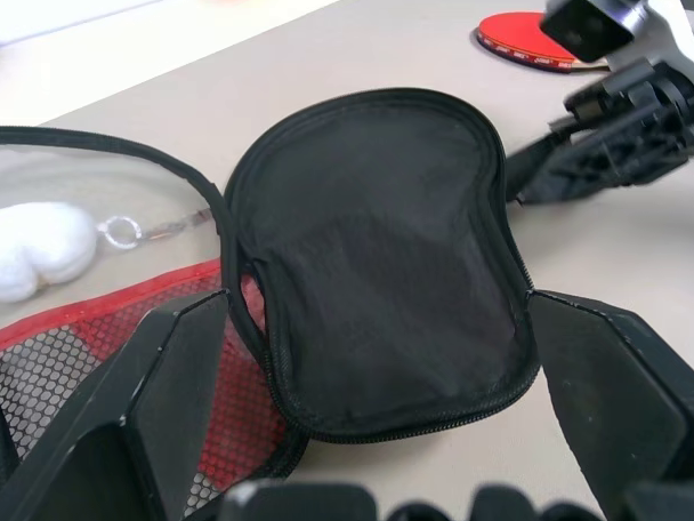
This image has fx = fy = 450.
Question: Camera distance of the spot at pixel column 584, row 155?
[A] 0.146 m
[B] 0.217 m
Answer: B

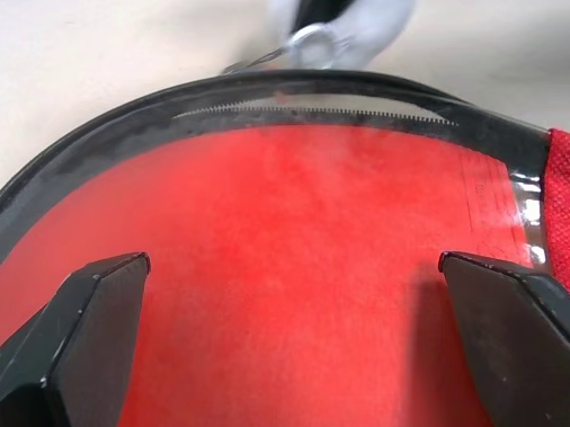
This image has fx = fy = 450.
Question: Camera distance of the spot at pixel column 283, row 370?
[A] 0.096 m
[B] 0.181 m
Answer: A

